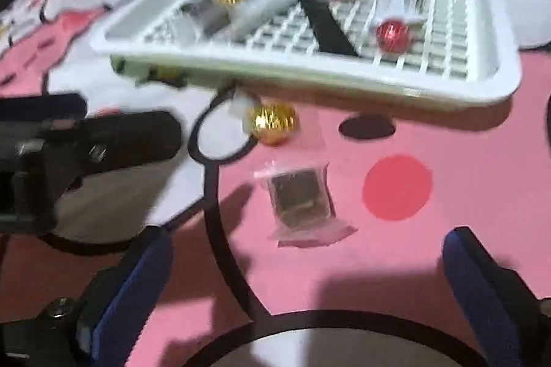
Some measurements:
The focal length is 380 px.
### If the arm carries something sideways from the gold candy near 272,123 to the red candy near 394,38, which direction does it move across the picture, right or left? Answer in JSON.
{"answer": "right"}

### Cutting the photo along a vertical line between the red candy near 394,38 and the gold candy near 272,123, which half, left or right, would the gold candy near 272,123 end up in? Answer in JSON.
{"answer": "left"}

